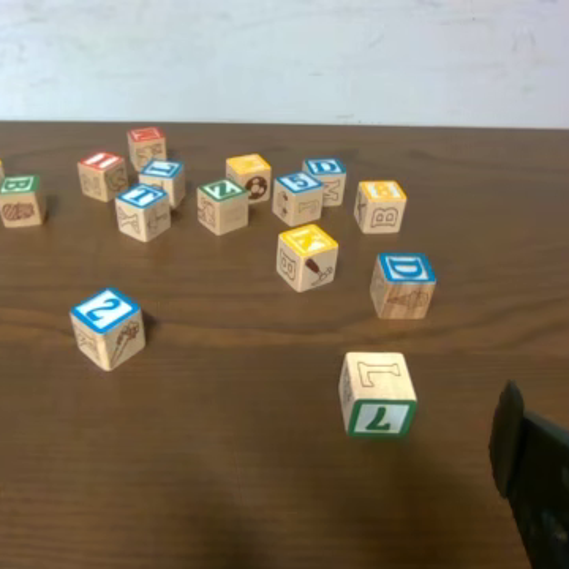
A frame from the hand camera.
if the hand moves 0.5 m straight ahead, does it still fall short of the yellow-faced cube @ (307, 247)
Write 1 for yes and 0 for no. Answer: 0
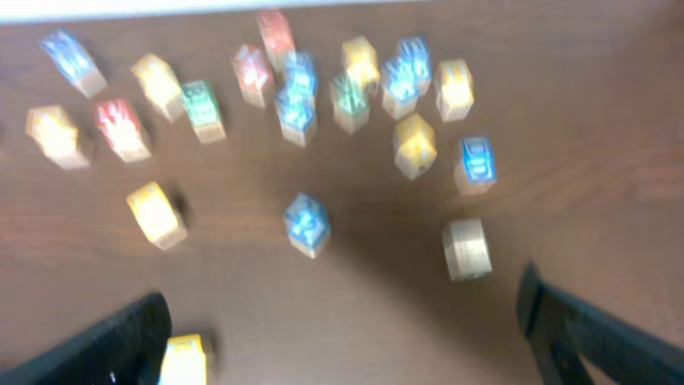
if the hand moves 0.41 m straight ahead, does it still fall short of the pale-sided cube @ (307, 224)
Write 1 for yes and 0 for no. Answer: 0
